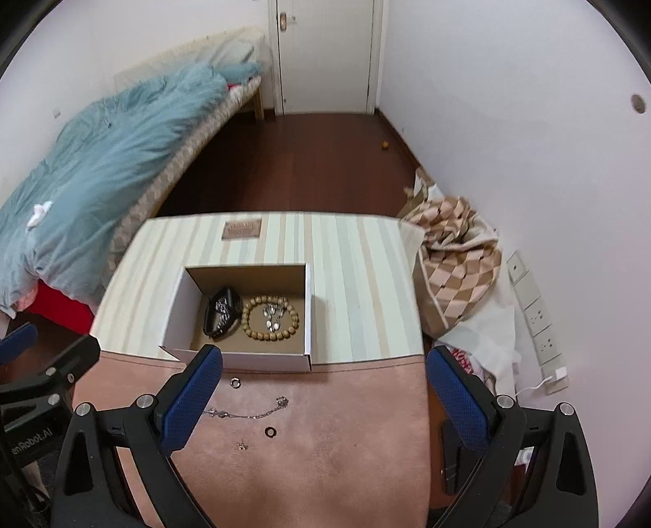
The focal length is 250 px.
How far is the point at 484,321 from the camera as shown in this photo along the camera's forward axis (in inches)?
24.59

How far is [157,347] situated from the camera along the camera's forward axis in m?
0.305

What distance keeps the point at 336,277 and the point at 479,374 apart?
47.5 cm

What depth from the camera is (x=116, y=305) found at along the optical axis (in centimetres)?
34.3

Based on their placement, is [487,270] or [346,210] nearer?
[487,270]

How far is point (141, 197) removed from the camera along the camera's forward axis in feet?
1.772

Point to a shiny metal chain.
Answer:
[244,414]

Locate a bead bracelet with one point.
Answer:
[270,319]

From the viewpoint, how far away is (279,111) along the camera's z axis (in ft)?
6.718

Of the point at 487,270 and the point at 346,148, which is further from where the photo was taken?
the point at 346,148

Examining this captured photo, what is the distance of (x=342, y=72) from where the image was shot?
5.748ft

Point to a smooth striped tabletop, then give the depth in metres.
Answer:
[359, 284], 0.380 metres

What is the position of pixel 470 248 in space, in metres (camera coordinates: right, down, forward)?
(0.441, -0.051, 0.686)

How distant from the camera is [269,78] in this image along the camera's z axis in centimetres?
175.3

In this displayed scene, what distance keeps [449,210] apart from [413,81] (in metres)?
1.064

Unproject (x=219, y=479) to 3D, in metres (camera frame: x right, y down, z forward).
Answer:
(-0.127, 0.256, 0.200)

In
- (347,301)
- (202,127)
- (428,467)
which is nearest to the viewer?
(428,467)

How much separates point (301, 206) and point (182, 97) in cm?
79.1

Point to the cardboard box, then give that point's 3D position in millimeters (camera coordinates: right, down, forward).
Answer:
[244, 360], at (-91, 107, 258)

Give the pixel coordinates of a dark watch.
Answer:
(221, 313)

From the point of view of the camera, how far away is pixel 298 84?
6.017 feet

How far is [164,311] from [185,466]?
0.241 meters

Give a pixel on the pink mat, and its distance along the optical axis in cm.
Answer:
(326,469), 22.0 cm
